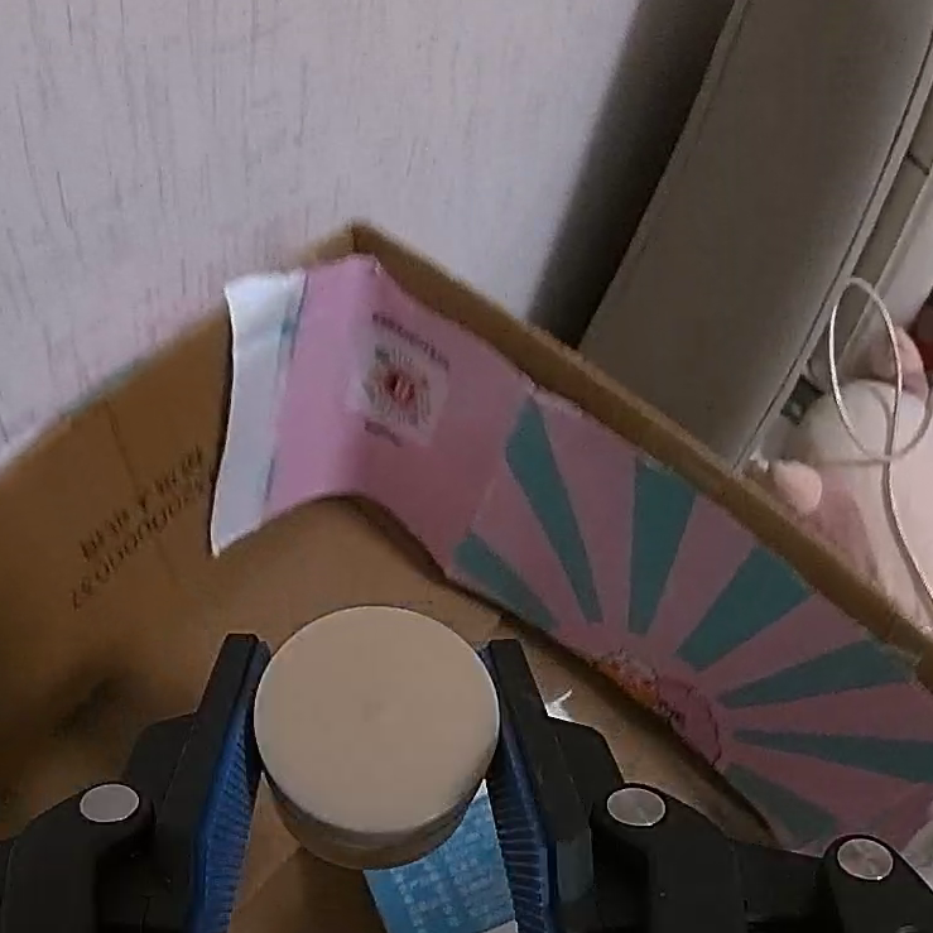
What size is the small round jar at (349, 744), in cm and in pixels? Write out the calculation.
Real size ≈ 3.3 cm
Endpoints: (266, 772), (497, 695)
Size in pixels = √((497 - 266)² + (772 - 695)²) = 243 px
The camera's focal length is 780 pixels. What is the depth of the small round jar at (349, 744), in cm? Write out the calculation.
Distance from the camera = focal length · real size / size in pixels = 780 · 3.3 / 243 = 10.6 cm
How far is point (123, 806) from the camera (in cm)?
7.5
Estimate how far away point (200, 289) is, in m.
0.198
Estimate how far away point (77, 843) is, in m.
0.069
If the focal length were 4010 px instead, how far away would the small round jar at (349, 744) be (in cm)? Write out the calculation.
Distance from the camera = focal length · real size / size in pixels = 4010 · 3.3 / 243 = 54.5 cm
